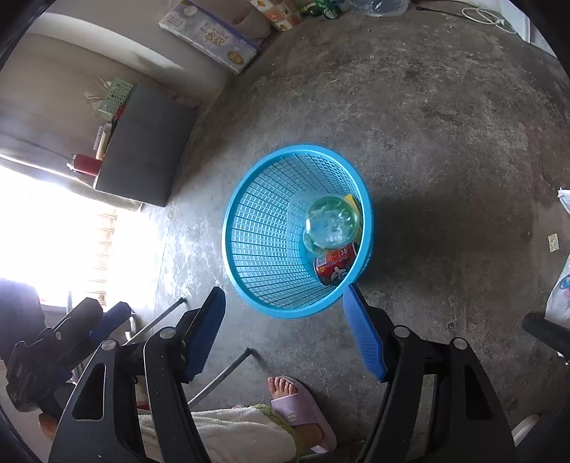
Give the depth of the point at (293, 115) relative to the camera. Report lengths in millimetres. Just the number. 613
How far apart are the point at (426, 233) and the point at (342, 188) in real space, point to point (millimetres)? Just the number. 191
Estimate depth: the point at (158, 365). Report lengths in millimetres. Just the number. 56
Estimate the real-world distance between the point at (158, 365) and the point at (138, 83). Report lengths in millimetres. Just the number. 1266
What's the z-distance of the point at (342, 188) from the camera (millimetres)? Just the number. 368
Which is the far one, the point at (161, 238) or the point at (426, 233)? point at (161, 238)
